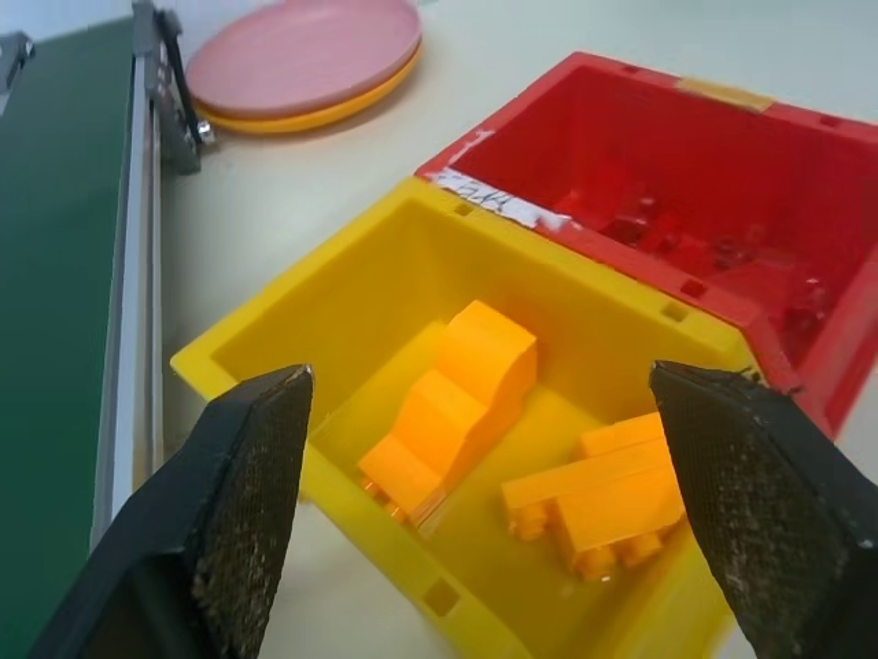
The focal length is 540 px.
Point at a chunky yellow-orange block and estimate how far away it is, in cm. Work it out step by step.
Location: (456, 412)
Endpoints: (411, 391), (492, 444)
Apparent size = √((492 - 411)² + (444 - 391)²) = 97 px
Physical size ≈ 4.0 cm
Distance = focal length · physical size / apparent size = 540 · 4.0 / 97 = 22.3 cm
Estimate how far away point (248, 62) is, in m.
0.459
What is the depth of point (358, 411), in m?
0.249
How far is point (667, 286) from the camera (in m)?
0.172
